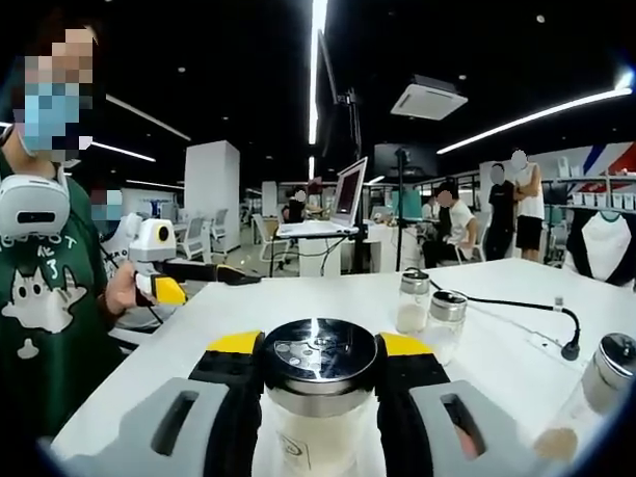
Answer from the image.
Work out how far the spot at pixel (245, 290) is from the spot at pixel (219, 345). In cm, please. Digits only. 42.6
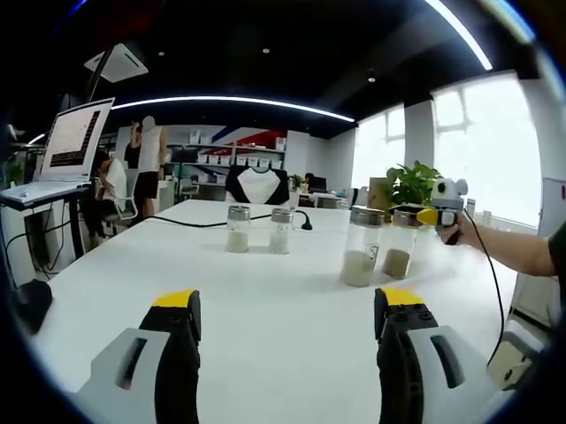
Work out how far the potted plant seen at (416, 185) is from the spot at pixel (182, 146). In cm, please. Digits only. 531.1
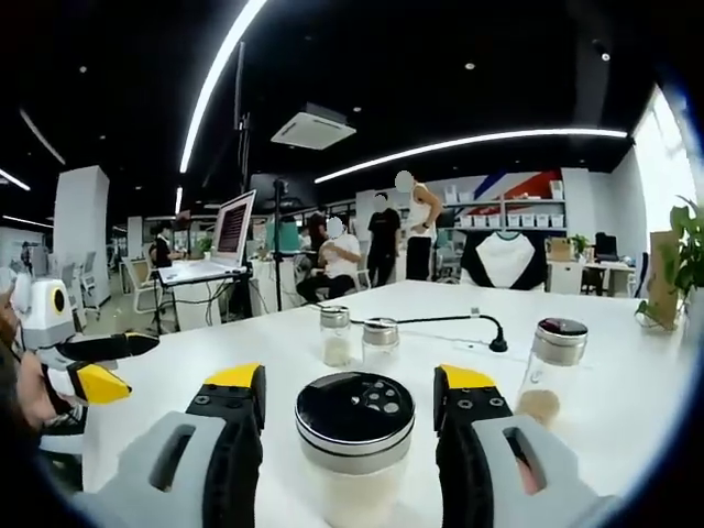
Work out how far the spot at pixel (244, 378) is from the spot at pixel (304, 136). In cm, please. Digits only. 343.9
